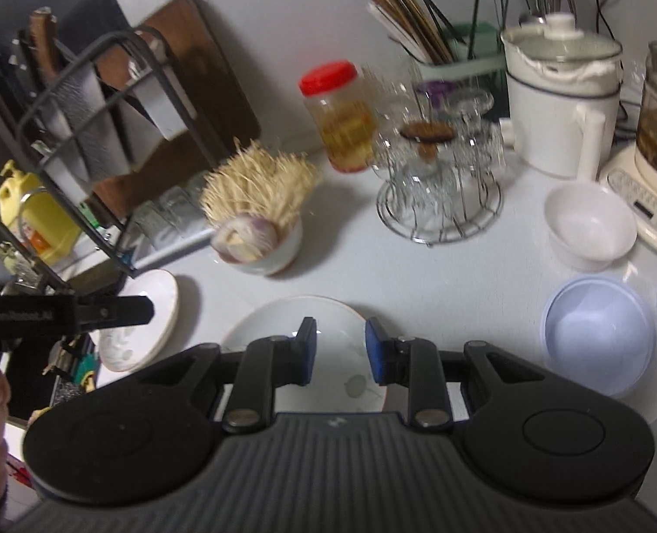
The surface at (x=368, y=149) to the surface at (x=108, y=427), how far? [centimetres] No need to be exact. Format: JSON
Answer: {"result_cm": 51}
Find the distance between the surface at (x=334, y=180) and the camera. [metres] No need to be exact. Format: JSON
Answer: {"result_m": 0.52}
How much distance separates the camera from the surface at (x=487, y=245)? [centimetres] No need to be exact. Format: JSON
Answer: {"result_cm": 34}
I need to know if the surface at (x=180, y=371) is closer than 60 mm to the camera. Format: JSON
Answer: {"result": false}
